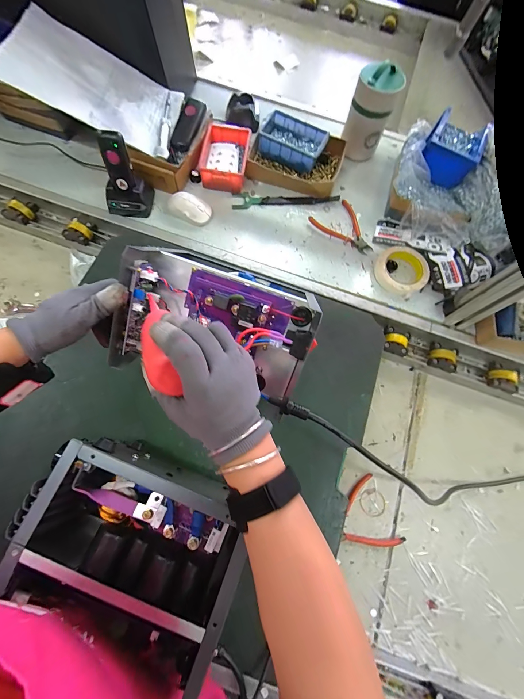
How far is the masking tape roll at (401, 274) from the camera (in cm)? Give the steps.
Edge pixels: (373, 271), (430, 271)
Actual span across the line of sight ≈ 12.0 cm
Apparent span = 430 - 373 = 57 px
Focal length ≈ 280 px
Depth = focal length × actual span / apparent span = 280 × 12.0 / 57 = 58.9 cm
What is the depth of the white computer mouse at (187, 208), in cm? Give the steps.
Edge pixels: (169, 198), (211, 218)
Actual span across the line of sight ≈ 10.1 cm
Apparent span = √((211 - 169)² + (218 - 198)²) = 47 px
Depth = focal length × actual span / apparent span = 280 × 10.1 / 47 = 60.2 cm
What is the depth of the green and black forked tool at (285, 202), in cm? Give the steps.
Edge pixels: (241, 202), (338, 201)
Actual span across the line of sight ≈ 22.2 cm
Apparent span = √((338 - 241)² + (202 - 201)²) = 97 px
Depth = focal length × actual span / apparent span = 280 × 22.2 / 97 = 64.1 cm
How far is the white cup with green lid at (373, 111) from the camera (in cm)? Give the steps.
Edge pixels: (391, 61), (346, 157)
Actual span across the line of sight ≈ 24.2 cm
Apparent span = √((391 - 346)² + (157 - 61)²) = 106 px
Depth = focal length × actual span / apparent span = 280 × 24.2 / 106 = 63.9 cm
